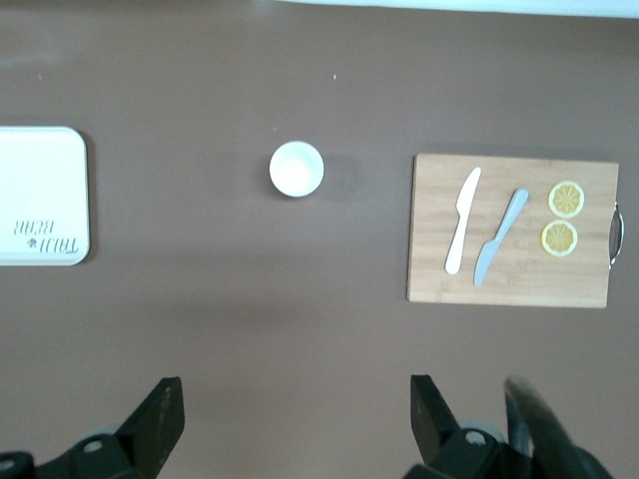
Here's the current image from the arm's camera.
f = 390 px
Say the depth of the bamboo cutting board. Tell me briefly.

Roughly 62.6 centimetres from the viewpoint.

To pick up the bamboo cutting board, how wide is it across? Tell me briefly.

About 32.4 centimetres.

